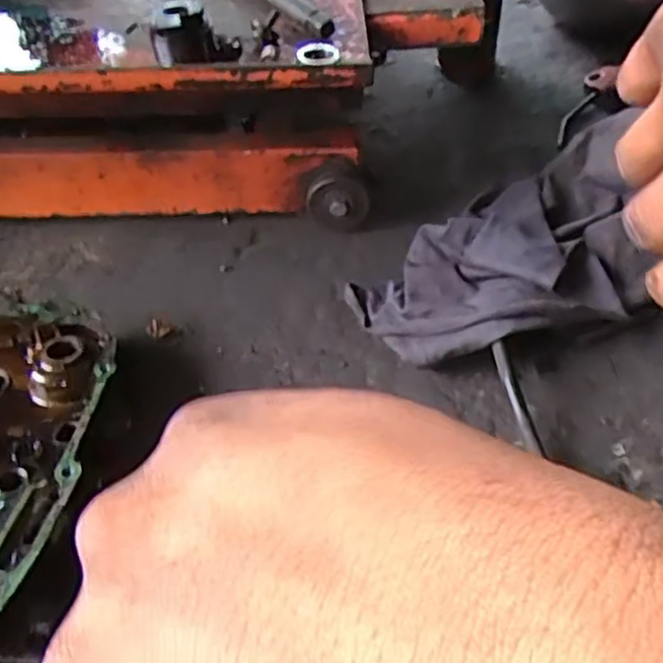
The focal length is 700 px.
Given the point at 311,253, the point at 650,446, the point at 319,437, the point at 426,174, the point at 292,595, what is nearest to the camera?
the point at 292,595

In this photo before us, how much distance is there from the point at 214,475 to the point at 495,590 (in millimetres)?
51

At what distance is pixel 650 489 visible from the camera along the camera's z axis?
1.329 feet

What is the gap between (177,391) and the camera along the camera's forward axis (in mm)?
456

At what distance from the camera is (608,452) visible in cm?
42.5

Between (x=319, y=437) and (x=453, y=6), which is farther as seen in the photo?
(x=453, y=6)

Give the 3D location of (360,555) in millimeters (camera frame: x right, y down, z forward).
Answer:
(4, 29, 93)

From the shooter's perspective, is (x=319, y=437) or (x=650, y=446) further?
(x=650, y=446)

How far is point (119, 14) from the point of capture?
1.617ft

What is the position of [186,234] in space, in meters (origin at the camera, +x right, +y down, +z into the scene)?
(-0.122, -0.082, 0.582)

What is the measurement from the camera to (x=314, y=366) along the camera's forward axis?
479 millimetres

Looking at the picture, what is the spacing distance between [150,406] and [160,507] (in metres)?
0.333

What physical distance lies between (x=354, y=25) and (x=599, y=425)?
30.7 centimetres

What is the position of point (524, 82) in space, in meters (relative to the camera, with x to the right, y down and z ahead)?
(0.210, -0.271, 0.749)

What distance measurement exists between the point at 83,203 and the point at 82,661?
506 millimetres

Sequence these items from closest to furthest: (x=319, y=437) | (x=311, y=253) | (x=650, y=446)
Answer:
(x=319, y=437) < (x=650, y=446) < (x=311, y=253)

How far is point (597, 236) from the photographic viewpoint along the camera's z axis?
1.631 feet

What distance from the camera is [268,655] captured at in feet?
0.292

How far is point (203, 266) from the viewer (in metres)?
0.558

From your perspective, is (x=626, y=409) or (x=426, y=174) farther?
(x=426, y=174)

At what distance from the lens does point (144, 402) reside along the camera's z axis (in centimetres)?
44.2

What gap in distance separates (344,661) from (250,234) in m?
0.518

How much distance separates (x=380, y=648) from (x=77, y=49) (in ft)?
1.492
